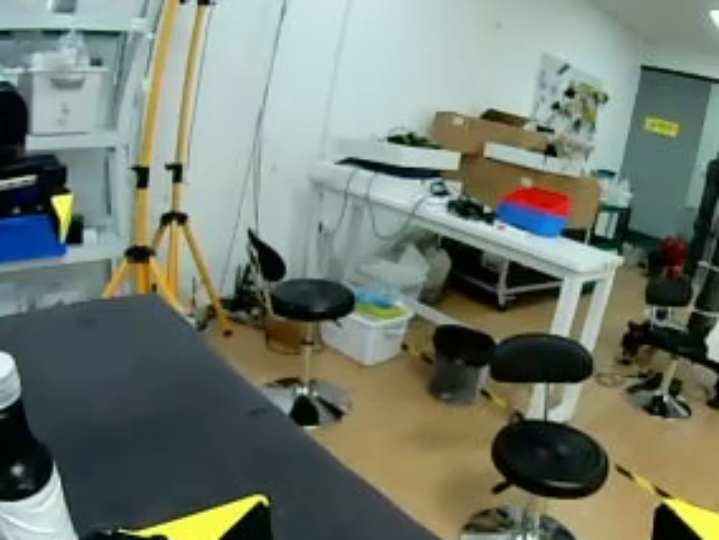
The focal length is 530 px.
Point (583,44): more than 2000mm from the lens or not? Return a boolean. true
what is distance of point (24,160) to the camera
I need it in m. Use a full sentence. Point (24,160) is at a depth of 0.423m.
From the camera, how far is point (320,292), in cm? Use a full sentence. Point (320,292) appears at a camera distance of 195.9cm.
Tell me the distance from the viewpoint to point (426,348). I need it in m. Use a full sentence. The z-distance from the camera to point (426,348) is 2.741m.
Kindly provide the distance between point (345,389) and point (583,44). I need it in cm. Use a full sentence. The segment joining point (345,389) and point (583,44) has a length of 383.9cm.
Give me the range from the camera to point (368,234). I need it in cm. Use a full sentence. The z-distance from the camera to point (368,234) is 335.3cm.
